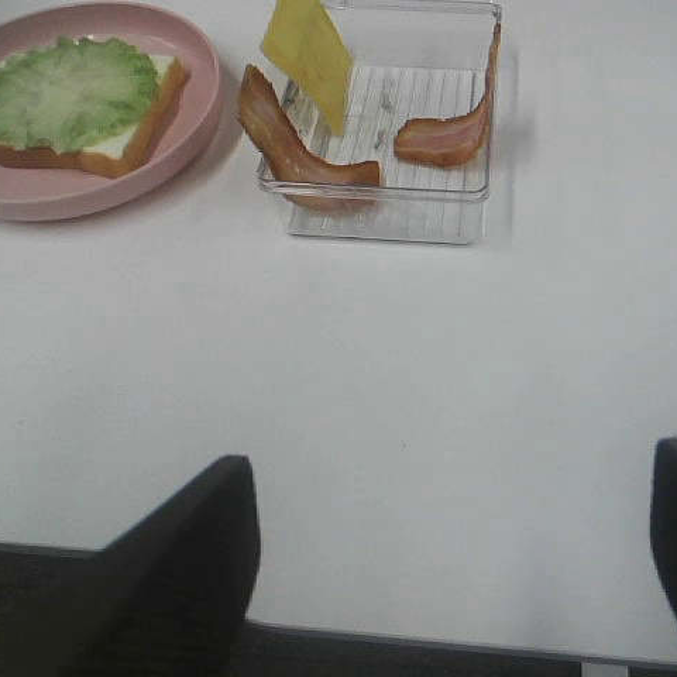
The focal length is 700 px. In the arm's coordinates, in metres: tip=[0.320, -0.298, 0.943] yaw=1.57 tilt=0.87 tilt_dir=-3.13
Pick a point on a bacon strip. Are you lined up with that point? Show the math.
Bacon strip: pixel (449, 141)
Where the gripper would land if lowered straight down: (435, 625)
Error right in the image ~ 0.009 m
Error up in the image ~ 0.290 m
Image right, in the arm's axes = (cos(yaw), sin(yaw)) = (cos(1.57), sin(1.57)) = (0.001, 1.000)
Image up, in the arm's axes = (-sin(yaw), cos(yaw)) = (-1.000, 0.001)
Move = error right * image right + error up * image up = 0.009 * (0.001, 1.000) + 0.290 * (-1.000, 0.001) = (-0.290, 0.009) m
New position = tip + move = (0.320, -0.298) + (-0.290, 0.009) = (0.030, -0.289) m
Distance to move = sqrt((-0.290)**2 + 0.009**2) = 0.290 m
Lined up (within 0.02 m)? 0.290 >= 0.02, so no
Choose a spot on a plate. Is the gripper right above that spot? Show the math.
Plate: pixel (26, 193)
Where the gripper would land if lowered straight down: (435, 625)
Error right in the image ~ -0.258 m
Error up in the image ~ 0.254 m
Image right, in the arm's axes = (cos(yaw), sin(yaw)) = (cos(1.57), sin(1.57)) = (0.001, 1.000)
Image up, in the arm's axes = (-sin(yaw), cos(yaw)) = (-1.000, 0.001)
Move = error right * image right + error up * image up = -0.258 * (0.001, 1.000) + 0.254 * (-1.000, 0.001) = (-0.254, -0.258) m
New position = tip + move = (0.320, -0.298) + (-0.254, -0.258) = (0.066, -0.556) m
Distance to move = sqrt((-0.254)**2 + (-0.258)**2) = 0.362 m
Lined up (within 0.02 m)? 0.362 >= 0.02, so no
